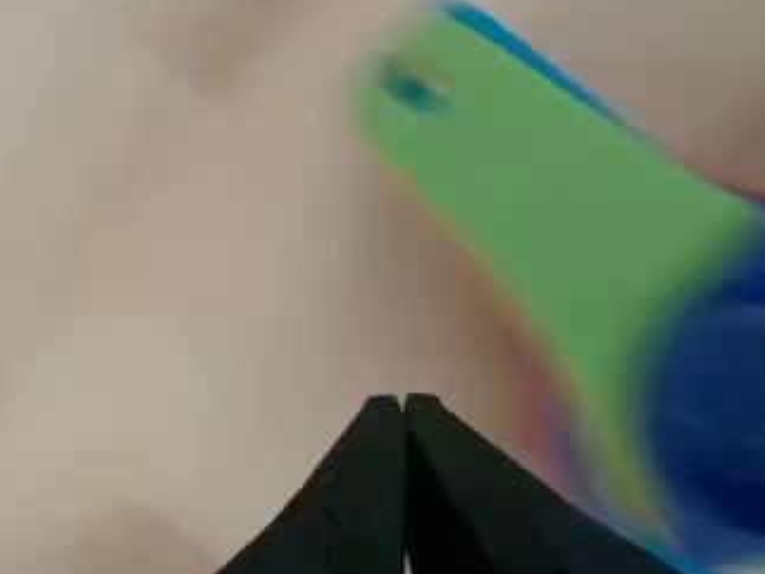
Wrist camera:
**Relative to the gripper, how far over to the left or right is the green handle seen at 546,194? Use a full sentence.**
The sideways correction needed to align the end effector with the green handle seen at 546,194 is 0.029 meters right.

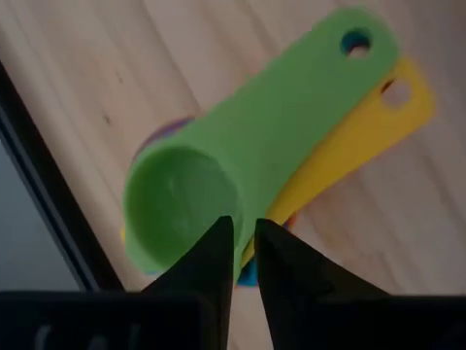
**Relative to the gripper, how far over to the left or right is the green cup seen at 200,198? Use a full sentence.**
The sideways correction needed to align the end effector with the green cup seen at 200,198 is 0.019 meters left.

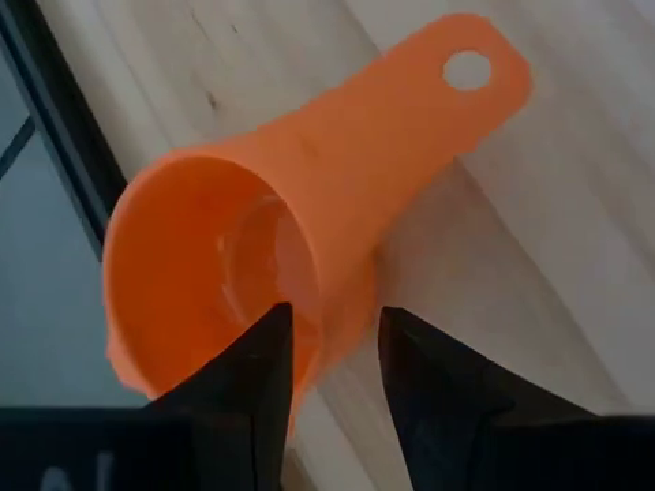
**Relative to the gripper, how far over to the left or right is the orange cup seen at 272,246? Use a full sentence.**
The sideways correction needed to align the end effector with the orange cup seen at 272,246 is 0.022 meters left.

